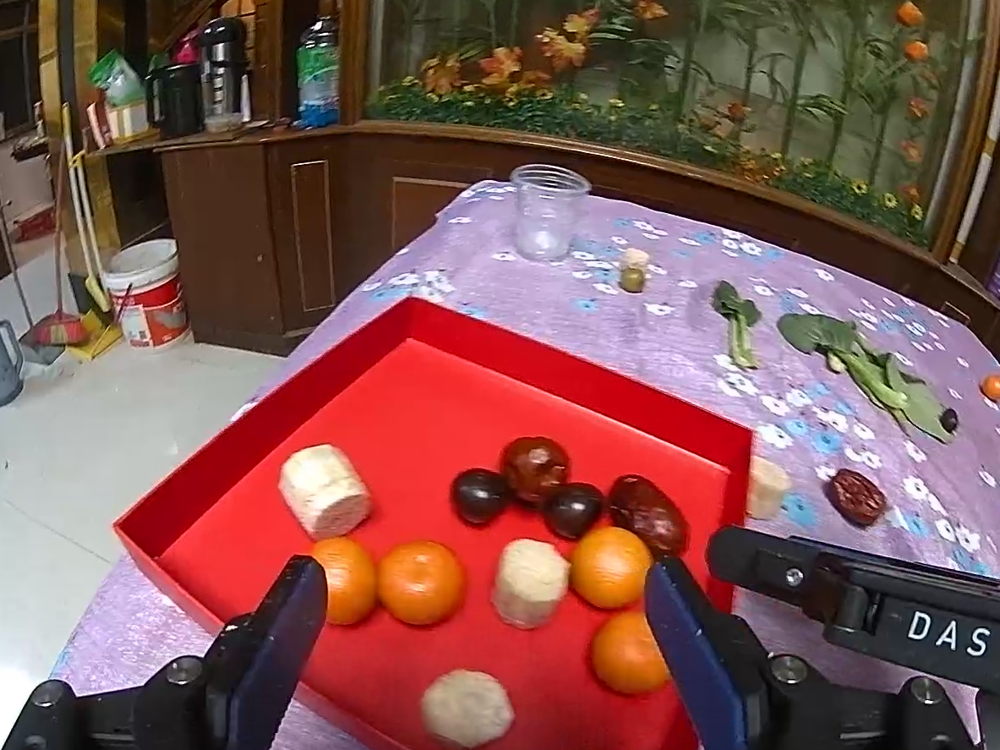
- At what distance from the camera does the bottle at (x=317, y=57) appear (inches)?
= 43.1
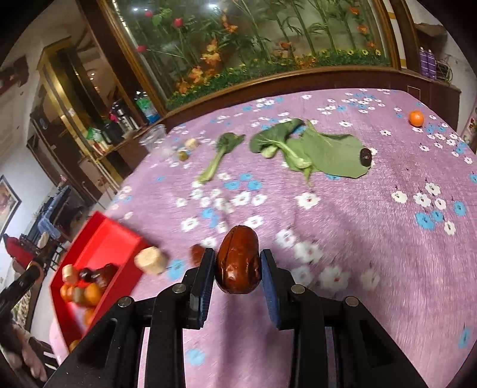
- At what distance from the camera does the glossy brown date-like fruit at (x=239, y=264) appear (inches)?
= 4.2
